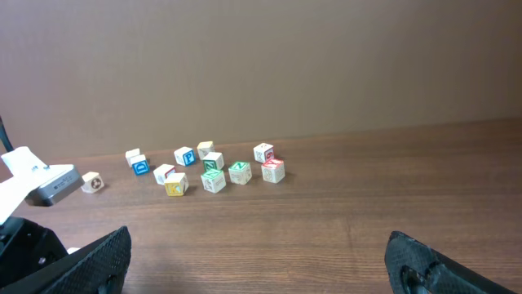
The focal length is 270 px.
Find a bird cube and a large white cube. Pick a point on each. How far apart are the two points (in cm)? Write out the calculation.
Bird cube: pixel (240, 171), depth: about 46.7 cm
Large white cube: pixel (213, 178), depth: about 45.8 cm
Offset in the image plane: about 4.7 cm
Depth offset = 46.7 - 45.8 = 0.9 cm
Straight-line distance = sqrt(offset in the image plane^2 + depth offset^2) = sqrt(4.7^2 + 0.9^2) = 4.8 cm
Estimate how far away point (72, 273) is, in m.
0.066
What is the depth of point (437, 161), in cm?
45.6
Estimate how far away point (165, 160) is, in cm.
61.7
